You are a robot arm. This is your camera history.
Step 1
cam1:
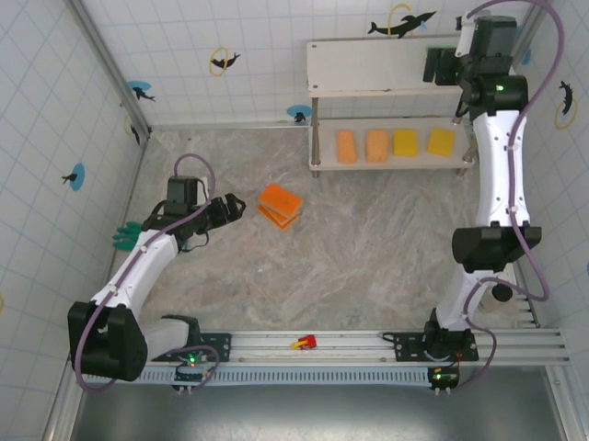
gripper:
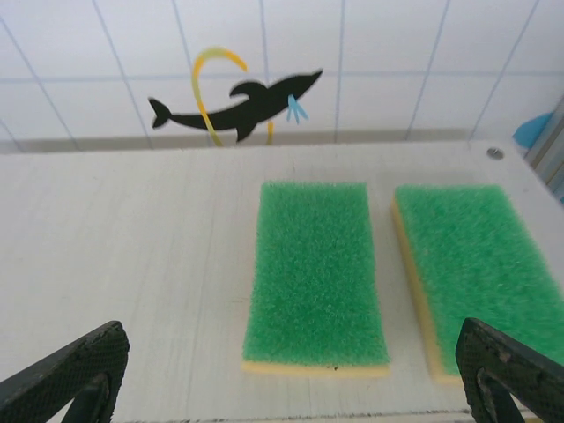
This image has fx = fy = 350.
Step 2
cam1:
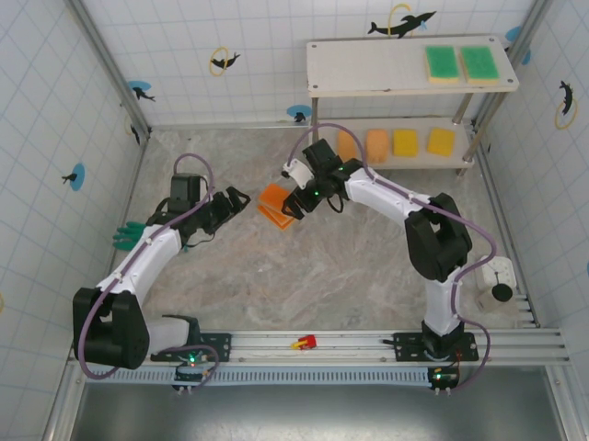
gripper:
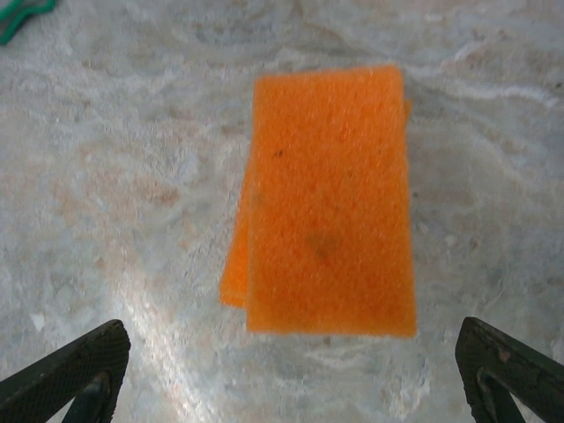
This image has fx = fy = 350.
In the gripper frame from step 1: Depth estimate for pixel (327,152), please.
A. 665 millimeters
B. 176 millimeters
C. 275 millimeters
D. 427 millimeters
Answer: C
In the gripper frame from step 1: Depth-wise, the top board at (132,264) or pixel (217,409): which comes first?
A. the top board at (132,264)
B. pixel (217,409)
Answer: B
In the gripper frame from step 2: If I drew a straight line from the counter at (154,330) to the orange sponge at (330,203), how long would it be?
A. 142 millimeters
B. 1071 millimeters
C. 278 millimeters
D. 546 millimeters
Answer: A
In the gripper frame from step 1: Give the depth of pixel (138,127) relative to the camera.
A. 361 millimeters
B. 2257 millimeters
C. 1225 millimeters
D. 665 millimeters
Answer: A
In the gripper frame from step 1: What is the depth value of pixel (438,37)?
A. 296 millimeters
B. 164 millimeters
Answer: A
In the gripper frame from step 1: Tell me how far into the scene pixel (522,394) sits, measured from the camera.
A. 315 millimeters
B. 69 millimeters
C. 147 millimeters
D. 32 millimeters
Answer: B
